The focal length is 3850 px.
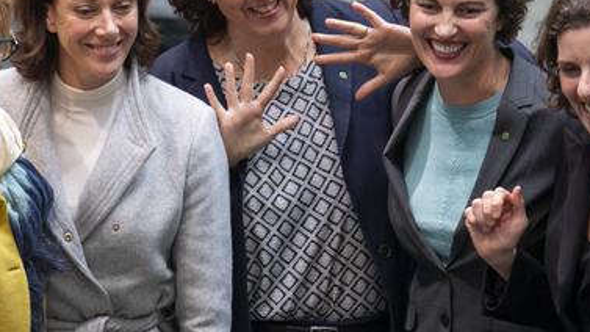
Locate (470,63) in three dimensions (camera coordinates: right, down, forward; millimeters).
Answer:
(349, -204, 7679)

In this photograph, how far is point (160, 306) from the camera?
7.71 m

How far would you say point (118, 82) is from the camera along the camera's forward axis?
7693mm

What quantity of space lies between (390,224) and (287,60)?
18.4 inches

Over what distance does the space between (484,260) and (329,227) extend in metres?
0.58

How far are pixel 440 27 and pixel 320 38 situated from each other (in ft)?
1.86

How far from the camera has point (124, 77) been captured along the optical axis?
774 cm

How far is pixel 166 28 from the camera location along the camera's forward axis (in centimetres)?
1337

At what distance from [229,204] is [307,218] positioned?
31cm

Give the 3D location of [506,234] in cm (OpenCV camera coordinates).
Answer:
(40, 13, 737)

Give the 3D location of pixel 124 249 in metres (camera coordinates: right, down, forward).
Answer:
(-0.33, 0.16, 7.53)

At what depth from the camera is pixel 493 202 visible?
7.27m

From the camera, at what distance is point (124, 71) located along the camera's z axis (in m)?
7.75

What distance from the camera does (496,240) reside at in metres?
7.38

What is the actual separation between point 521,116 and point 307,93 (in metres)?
0.74

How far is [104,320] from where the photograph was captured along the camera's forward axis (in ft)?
24.8

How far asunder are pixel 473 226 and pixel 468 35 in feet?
1.39

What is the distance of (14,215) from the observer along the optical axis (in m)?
7.11
